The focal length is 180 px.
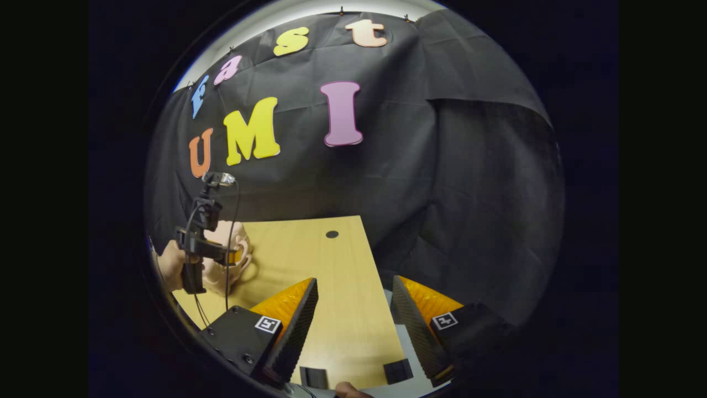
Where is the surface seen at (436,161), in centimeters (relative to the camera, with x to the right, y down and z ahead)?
(37.7, -22.0, 73.0)

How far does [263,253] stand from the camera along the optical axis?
591 millimetres

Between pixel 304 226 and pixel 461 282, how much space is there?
799mm

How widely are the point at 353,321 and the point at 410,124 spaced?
828 millimetres

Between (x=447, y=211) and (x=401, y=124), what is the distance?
48.3 centimetres

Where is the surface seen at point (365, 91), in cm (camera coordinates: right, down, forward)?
(3.9, -51.6, 57.5)

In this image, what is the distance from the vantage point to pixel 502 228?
1.401 feet

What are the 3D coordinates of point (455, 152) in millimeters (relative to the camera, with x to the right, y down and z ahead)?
(411, -232, 603)

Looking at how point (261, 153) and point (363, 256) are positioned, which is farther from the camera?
point (261, 153)

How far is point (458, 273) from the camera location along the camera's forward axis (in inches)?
25.60

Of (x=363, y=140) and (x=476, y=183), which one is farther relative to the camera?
(x=363, y=140)

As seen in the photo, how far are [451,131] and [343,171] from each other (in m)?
0.51

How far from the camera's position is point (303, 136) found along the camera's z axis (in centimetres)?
64.2

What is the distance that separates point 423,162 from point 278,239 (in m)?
0.75

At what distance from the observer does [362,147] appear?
2.261 ft

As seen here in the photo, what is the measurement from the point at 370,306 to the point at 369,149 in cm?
64.4

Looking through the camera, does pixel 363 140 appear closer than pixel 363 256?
No

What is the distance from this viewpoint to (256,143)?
2.106 feet

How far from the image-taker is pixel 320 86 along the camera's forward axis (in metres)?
0.56

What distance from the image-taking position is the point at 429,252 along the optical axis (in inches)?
33.77

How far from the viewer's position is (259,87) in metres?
0.53
